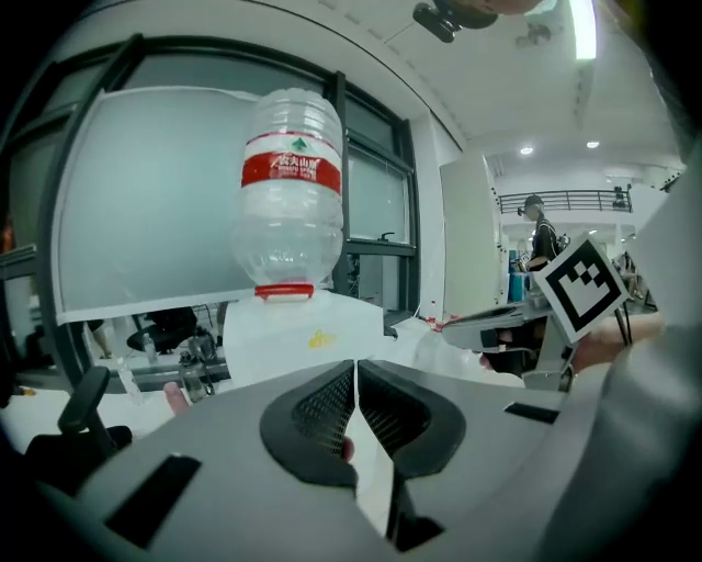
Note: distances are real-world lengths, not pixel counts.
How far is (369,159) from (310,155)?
1.187m

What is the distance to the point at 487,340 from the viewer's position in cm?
13.5

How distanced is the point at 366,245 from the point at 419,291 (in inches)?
31.09

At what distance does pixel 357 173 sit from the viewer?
108.4 centimetres

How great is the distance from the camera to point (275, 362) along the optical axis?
208mm

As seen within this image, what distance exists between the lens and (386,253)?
125.8 cm

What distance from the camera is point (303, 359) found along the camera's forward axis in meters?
0.233

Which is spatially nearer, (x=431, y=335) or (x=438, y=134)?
(x=431, y=335)

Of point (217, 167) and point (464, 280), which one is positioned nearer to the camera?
point (217, 167)

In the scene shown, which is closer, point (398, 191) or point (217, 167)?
point (217, 167)

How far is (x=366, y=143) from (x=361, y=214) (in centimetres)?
55.9

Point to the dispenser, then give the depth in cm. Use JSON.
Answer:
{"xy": [296, 339], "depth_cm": 22.7}

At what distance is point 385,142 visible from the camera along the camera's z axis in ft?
4.532

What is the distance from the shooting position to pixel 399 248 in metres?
1.363

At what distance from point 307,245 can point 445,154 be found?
208.9cm

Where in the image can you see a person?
(541, 236)

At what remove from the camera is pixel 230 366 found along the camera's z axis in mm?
173

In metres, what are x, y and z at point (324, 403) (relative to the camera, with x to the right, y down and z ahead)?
(-0.014, 0.064, 0.073)

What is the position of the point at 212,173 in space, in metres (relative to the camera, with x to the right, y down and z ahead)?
(-0.650, -0.492, 0.553)
